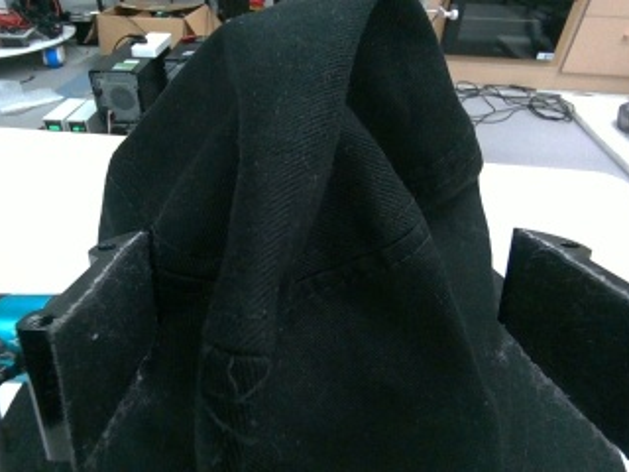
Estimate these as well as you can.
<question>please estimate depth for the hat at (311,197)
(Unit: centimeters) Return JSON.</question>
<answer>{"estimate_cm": 6.7}</answer>
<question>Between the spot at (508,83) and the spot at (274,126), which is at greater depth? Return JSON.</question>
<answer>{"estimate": "spot at (508,83)"}</answer>
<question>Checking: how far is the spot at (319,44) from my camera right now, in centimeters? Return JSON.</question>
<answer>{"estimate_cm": 8.1}</answer>
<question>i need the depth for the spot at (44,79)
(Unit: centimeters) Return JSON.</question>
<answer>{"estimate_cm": 224.3}</answer>
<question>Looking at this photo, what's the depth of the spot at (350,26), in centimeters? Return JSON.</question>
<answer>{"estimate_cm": 8.7}</answer>
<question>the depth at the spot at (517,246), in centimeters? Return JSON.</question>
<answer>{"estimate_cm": 10.1}</answer>
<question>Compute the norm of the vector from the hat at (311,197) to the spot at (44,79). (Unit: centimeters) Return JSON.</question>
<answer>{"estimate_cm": 277.3}</answer>
